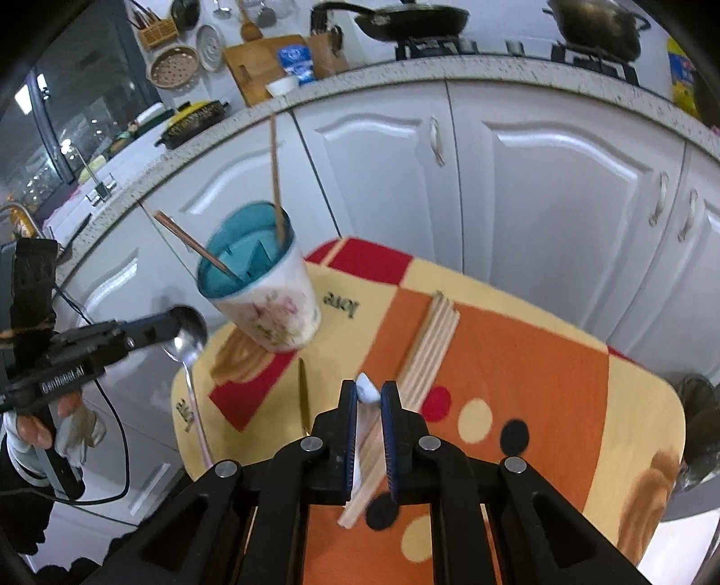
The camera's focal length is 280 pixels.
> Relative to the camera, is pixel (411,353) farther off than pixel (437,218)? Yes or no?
No.
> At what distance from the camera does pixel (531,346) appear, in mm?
Around 243 mm.
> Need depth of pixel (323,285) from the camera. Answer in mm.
Around 384 mm.
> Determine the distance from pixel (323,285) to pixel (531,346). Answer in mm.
Around 276 mm.
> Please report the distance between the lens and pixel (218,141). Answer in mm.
Around 488 mm.
